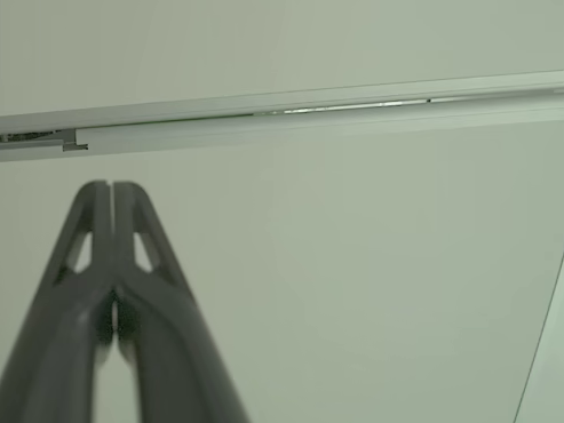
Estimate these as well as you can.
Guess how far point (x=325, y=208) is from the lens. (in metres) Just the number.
0.916
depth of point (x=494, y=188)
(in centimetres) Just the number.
99.6
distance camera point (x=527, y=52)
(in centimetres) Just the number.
88.5
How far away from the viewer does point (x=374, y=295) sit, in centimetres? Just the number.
104.7
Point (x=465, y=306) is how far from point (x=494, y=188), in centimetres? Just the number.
24.5
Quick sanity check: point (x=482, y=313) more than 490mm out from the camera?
yes
